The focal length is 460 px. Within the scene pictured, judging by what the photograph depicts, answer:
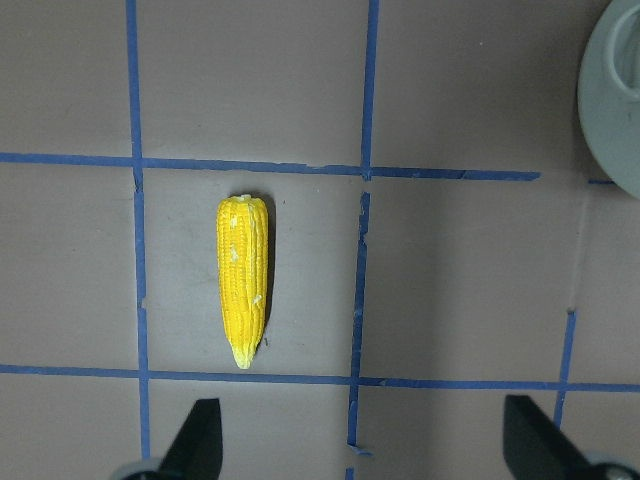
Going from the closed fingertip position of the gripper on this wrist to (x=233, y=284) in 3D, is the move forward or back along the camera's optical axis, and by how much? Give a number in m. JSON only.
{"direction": "forward", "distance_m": 0.296}

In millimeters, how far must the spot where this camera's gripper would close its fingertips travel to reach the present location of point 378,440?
424

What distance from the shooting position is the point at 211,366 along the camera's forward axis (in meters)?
0.524

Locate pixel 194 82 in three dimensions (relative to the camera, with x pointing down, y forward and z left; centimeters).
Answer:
(-15.9, 46.4, 12.8)

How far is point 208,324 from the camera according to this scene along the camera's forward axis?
515 millimetres

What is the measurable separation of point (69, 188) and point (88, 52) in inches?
5.43

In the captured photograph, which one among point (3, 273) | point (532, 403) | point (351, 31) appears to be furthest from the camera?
point (3, 273)

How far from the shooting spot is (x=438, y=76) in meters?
0.465

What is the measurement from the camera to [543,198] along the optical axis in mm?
491

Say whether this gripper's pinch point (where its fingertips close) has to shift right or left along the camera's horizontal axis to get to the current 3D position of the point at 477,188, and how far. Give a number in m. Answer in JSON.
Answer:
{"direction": "right", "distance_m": 0.150}

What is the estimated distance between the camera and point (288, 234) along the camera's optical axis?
497mm

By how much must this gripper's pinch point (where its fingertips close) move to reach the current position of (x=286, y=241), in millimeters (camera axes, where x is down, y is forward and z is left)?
(-58, 338, 51)

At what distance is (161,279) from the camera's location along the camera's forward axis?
50.4 cm

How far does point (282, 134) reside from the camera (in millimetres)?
475

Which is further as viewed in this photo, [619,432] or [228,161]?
[619,432]

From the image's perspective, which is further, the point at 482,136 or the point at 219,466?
the point at 482,136

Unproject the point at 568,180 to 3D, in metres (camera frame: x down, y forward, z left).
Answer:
(-0.065, 0.487, -0.258)

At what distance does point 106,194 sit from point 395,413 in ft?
1.313

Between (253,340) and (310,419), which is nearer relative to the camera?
(253,340)

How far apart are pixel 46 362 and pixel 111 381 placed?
7.4cm

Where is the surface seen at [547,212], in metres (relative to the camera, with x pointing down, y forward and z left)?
(-0.031, 0.494, -0.239)

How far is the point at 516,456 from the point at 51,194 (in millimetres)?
499

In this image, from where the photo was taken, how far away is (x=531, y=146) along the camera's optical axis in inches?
18.91

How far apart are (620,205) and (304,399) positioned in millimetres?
405

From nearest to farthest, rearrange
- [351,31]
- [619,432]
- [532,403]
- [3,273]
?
[532,403] → [351,31] → [3,273] → [619,432]

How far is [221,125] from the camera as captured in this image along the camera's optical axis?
473mm

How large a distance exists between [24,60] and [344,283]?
39.4 cm
